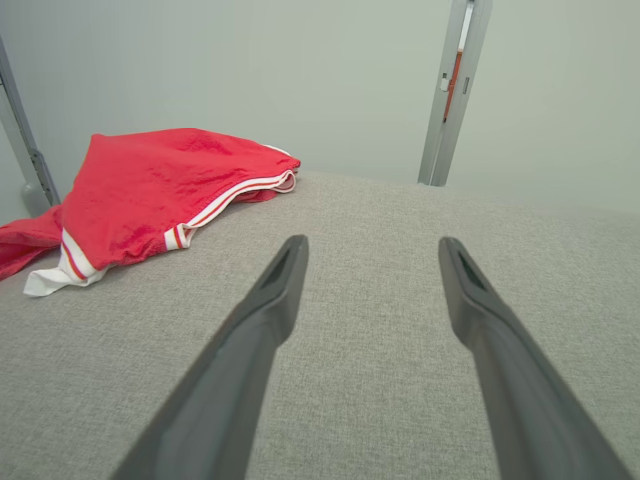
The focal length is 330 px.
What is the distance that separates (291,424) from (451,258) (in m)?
0.155

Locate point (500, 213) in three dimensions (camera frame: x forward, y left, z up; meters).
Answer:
(0.398, -0.237, 0.035)

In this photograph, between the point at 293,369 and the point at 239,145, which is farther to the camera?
the point at 239,145

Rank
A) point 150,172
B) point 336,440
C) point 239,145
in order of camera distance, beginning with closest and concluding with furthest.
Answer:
point 336,440
point 150,172
point 239,145

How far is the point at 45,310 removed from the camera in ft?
0.871

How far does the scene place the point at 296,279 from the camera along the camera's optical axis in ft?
0.307

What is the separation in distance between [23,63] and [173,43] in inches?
14.90

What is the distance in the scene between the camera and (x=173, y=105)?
2.645 feet

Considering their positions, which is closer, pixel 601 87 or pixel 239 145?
pixel 239 145

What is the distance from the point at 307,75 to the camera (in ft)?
2.365

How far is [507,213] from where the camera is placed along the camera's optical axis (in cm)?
39.9

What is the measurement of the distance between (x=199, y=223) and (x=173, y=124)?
1.973ft

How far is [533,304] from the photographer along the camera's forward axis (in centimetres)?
25.9

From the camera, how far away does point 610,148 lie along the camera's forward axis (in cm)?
69.0

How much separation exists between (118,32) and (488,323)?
939 mm

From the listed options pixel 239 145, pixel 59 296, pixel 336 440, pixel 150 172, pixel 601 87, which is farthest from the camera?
pixel 601 87

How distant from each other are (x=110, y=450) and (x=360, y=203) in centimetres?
31.7

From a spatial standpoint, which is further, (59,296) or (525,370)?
(59,296)

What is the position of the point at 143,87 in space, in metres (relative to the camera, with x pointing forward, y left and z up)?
(0.789, 0.409, 0.358)

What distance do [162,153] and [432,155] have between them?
2.025 feet

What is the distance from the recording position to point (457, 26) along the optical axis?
0.621 metres

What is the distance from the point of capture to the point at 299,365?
223 mm

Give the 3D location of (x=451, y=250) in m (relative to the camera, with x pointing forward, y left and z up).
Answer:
(0.096, -0.041, -0.003)
